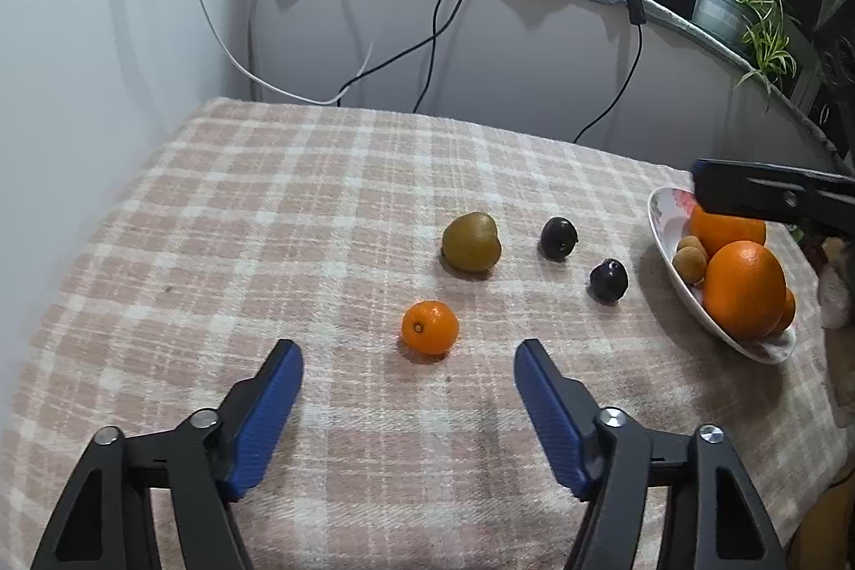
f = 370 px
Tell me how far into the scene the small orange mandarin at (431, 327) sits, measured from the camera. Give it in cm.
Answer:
Estimated at 15.0 cm.
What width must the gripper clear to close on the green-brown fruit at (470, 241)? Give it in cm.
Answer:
Roughly 3.1 cm.
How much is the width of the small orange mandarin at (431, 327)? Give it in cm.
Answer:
2.5 cm or so.
